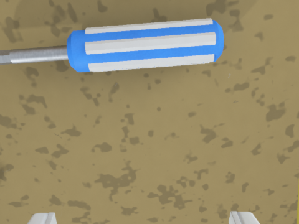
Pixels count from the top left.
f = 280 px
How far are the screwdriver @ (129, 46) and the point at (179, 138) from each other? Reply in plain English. The distance separating the screwdriver @ (129, 46) and the point at (179, 138) is roughly 7.9 cm.
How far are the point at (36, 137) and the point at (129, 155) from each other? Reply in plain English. The distance separating the point at (36, 137) and the point at (129, 155) is roughly 6.3 cm.
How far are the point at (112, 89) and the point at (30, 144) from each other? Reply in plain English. The distance separating the point at (112, 89) and the point at (30, 144) is roughly 6.8 cm.
